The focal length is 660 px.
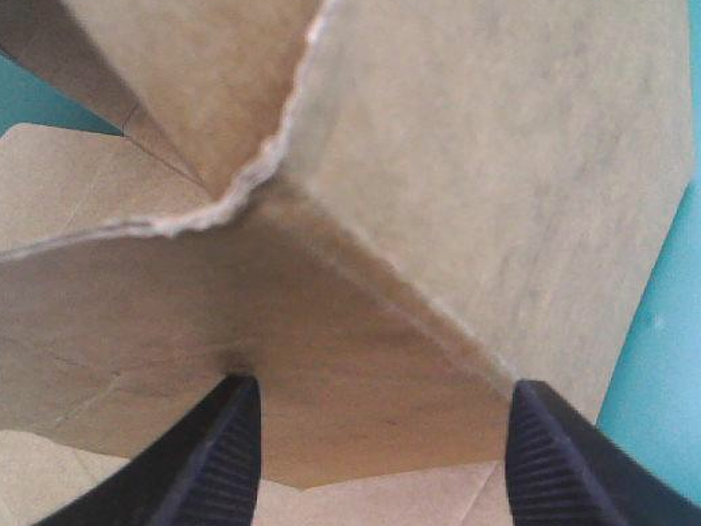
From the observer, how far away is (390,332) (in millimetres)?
102

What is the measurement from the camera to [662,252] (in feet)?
0.747

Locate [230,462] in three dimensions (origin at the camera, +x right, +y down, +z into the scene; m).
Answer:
(-0.018, 0.030, 0.102)

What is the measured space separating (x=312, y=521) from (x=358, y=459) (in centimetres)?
8.8

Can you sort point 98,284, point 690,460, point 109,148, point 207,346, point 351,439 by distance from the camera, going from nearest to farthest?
point 98,284, point 207,346, point 351,439, point 690,460, point 109,148

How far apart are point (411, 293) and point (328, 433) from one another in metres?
0.075

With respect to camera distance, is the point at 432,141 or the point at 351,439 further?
the point at 351,439

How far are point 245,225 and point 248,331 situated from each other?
0.032 m

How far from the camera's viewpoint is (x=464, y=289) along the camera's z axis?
4.27 inches

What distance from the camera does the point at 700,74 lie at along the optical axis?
238 millimetres

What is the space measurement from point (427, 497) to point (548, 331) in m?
0.119

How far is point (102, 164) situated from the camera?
380mm

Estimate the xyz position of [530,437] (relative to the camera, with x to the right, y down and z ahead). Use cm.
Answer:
(2.8, 2.8, 10.5)

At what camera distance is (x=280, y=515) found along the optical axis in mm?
265

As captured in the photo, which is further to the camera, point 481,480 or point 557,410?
point 481,480

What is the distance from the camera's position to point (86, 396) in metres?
0.138

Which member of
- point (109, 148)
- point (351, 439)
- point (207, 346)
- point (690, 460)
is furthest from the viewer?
point (109, 148)

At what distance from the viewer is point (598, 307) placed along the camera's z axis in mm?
173

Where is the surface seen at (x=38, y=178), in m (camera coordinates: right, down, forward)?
(-0.185, -0.051, 0.405)

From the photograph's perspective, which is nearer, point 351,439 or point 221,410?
point 221,410

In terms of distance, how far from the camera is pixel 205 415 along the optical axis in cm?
10.2

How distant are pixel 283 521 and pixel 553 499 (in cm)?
19.0

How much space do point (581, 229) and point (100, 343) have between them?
0.103 m
